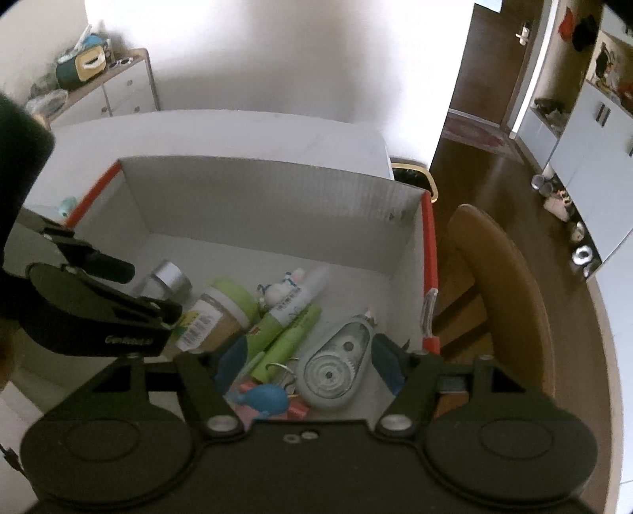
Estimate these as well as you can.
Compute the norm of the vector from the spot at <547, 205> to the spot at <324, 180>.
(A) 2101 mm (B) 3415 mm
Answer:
(A) 2101 mm
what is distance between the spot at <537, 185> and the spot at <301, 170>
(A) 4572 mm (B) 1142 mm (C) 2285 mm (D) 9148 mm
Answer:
(C) 2285 mm
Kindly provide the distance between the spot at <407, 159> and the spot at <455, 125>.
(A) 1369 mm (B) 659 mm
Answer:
(A) 1369 mm
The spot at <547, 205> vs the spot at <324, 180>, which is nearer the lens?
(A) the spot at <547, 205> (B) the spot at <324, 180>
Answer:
(B) the spot at <324, 180>
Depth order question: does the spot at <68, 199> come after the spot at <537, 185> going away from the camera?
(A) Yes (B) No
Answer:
(B) No
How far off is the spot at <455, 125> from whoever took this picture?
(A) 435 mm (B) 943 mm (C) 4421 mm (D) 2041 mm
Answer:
(D) 2041 mm
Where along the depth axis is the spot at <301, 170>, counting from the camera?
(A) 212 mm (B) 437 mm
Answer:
(A) 212 mm
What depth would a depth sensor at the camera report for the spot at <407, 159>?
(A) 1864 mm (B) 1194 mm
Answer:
(B) 1194 mm
